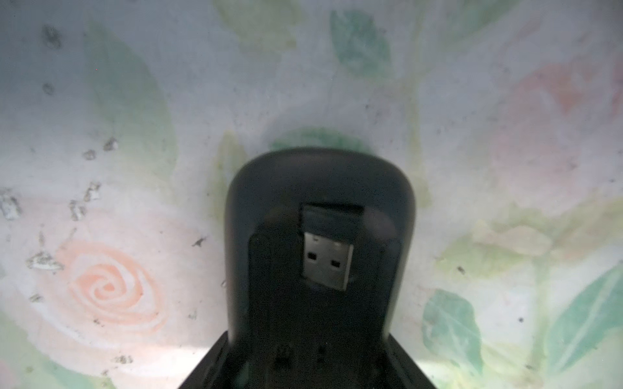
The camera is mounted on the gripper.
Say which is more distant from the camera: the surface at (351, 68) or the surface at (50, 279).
The surface at (50, 279)
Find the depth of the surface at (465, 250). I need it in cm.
Roughly 8.1 cm
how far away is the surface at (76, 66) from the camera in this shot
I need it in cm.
Roughly 6.8 cm
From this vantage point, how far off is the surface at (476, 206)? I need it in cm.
Roughly 7.6 cm
